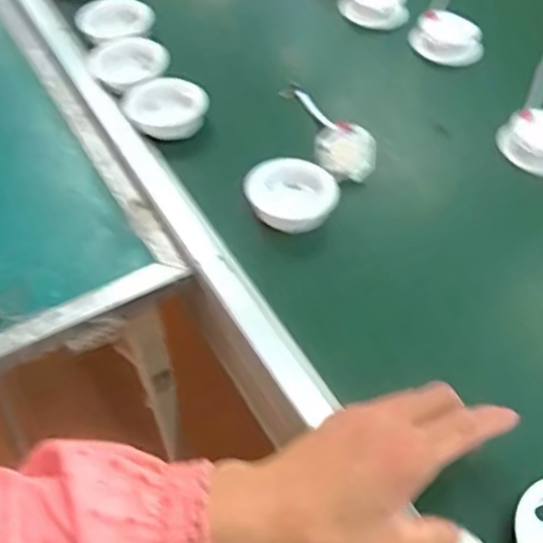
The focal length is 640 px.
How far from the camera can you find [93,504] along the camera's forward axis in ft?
1.00

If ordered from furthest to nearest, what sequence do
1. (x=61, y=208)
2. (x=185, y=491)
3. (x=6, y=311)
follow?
(x=61, y=208)
(x=6, y=311)
(x=185, y=491)

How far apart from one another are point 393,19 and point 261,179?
0.32 metres

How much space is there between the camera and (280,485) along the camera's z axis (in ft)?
1.06

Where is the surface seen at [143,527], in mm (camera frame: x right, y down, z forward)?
(-63, 126, 310)

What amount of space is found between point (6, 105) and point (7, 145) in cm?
6.4

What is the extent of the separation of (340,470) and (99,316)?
0.846 ft

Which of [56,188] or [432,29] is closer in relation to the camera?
[56,188]

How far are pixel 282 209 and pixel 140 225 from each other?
129 millimetres

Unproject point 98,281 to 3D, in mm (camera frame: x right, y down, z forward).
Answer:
(-140, 8, 519)

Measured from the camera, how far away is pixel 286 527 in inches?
12.25

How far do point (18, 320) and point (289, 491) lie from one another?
0.924 ft

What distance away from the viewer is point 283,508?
1.036ft

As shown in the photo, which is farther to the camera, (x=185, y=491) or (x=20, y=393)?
(x=20, y=393)

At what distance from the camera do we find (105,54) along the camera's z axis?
26.32 inches

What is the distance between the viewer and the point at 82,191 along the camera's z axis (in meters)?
0.59

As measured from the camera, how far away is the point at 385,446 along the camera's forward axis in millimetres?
329

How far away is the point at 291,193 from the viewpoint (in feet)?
1.83

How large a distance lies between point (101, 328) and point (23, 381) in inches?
8.17

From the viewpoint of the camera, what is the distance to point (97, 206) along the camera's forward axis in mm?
577

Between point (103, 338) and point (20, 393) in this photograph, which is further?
point (20, 393)

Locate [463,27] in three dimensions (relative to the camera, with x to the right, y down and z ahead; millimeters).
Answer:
(210, -267, 696)

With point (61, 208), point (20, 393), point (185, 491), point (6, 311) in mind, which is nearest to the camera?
point (185, 491)
